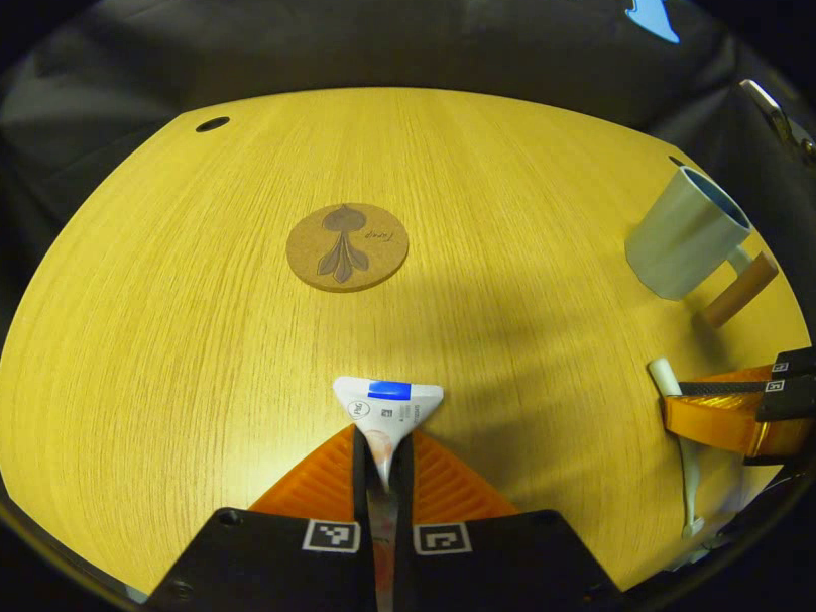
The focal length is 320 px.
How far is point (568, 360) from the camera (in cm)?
16.4
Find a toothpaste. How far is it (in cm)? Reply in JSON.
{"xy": [386, 404], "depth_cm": 13.6}
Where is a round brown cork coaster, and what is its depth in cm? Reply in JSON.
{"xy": [346, 242], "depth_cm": 21.6}
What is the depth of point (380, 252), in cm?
20.9
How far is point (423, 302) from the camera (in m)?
0.188
